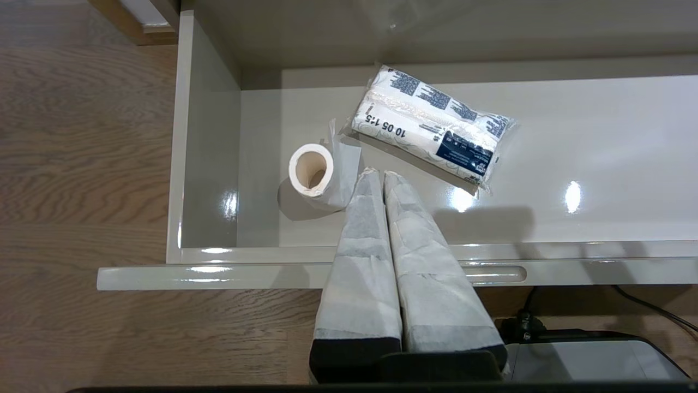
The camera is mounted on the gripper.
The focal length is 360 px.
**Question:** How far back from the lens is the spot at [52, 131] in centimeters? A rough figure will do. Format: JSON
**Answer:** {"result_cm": 100}

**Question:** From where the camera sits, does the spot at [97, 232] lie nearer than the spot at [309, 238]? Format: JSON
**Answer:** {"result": false}

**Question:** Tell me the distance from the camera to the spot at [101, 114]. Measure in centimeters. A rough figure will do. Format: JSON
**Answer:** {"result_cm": 100}

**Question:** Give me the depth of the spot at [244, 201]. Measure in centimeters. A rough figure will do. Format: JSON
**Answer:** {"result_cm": 51}

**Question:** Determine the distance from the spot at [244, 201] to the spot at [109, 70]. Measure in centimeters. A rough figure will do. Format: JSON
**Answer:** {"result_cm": 84}

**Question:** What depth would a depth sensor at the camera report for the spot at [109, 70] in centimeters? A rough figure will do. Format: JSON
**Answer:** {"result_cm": 103}

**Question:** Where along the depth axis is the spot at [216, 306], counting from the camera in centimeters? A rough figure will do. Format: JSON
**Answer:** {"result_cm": 90}

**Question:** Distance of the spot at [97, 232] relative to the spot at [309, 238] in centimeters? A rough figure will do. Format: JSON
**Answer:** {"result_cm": 76}

